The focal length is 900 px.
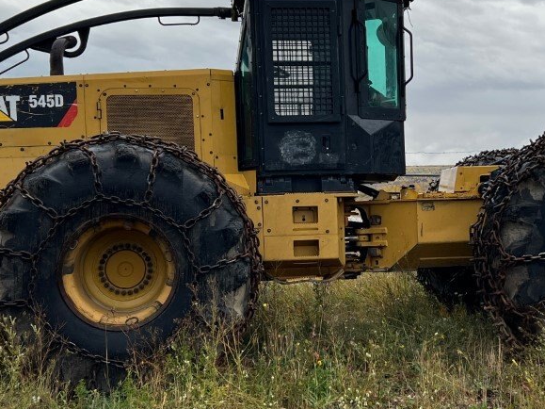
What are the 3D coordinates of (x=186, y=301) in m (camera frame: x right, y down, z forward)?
(-0.55, 0.62, 5.88)

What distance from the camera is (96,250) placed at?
6.13 meters

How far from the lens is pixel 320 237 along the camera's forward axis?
6327mm

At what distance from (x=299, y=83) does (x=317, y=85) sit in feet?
0.42

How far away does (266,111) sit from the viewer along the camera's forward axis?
6416 millimetres

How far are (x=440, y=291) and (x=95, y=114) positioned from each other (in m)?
3.60

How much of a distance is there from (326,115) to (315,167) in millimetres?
376

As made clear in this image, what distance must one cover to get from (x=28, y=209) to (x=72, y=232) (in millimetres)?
296

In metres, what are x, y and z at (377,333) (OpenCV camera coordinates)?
(0.83, 1.01, 7.02)

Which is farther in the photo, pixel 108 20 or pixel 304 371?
pixel 108 20

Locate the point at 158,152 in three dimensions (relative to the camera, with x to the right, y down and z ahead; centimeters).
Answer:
(-72, -34, 587)

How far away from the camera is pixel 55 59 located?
7083 millimetres

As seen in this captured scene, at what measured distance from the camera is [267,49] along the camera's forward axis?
6.42 metres

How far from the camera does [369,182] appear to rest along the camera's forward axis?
6.95 metres

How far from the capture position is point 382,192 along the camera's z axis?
6710 mm

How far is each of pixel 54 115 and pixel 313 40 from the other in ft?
6.59

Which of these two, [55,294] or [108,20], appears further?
[108,20]

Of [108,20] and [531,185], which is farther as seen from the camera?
[108,20]

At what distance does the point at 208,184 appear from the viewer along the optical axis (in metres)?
5.86

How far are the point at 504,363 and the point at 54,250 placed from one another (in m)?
3.13

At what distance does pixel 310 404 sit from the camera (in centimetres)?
541
